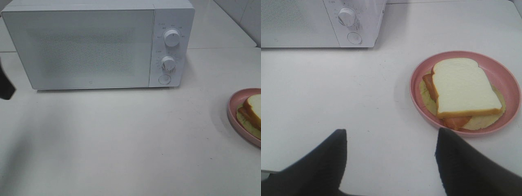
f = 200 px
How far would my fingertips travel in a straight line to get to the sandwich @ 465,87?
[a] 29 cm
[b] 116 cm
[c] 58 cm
[a] 29 cm
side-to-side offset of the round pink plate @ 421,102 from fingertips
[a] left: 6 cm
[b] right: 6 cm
[b] right: 6 cm
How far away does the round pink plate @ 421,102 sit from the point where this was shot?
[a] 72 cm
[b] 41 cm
[b] 41 cm
